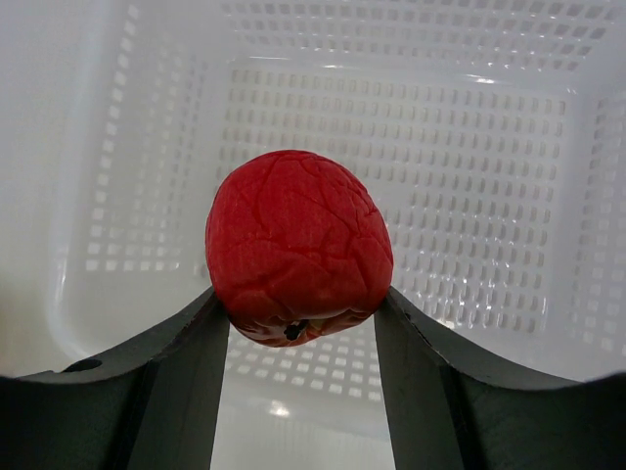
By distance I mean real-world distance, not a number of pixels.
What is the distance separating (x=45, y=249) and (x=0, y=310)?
0.07 m

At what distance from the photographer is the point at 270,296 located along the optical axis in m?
0.11

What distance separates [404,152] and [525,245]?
10.8 centimetres

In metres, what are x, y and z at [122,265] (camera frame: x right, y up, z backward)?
(-0.123, -0.018, -0.247)

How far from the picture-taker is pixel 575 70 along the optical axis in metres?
0.26

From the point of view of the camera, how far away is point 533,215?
0.880ft

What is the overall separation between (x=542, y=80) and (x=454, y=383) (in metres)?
0.28

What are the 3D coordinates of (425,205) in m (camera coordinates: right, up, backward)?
(0.082, 0.024, -0.277)

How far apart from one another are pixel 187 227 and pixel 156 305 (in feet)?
0.22

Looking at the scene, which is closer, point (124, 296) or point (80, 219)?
point (80, 219)

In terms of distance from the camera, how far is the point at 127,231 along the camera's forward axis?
248 mm

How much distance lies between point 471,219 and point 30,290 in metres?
0.36

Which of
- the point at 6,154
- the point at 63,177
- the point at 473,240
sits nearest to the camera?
the point at 63,177

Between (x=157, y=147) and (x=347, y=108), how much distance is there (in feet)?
0.46

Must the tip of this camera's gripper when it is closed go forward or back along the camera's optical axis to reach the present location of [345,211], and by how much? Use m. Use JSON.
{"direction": "back", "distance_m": 0.036}

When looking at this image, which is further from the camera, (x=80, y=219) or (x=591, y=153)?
(x=591, y=153)

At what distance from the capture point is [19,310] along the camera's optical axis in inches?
12.68

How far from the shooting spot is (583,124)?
10.27 inches

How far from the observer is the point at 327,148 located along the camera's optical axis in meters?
0.29

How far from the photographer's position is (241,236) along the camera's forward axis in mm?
110

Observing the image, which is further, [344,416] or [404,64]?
[404,64]

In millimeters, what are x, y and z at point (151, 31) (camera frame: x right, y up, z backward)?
(-102, 130, -239)

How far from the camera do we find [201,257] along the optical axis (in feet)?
0.99

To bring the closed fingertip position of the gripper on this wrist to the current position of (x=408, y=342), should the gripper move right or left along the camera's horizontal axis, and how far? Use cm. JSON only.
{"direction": "right", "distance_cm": 2.8}

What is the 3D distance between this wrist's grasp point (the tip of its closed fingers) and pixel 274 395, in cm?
7.8

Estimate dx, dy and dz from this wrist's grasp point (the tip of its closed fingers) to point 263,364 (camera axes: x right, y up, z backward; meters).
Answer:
(-0.025, -0.052, -0.071)

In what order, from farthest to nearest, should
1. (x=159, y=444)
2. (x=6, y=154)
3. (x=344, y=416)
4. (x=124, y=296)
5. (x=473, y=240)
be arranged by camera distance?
(x=6, y=154) > (x=473, y=240) > (x=124, y=296) > (x=344, y=416) > (x=159, y=444)
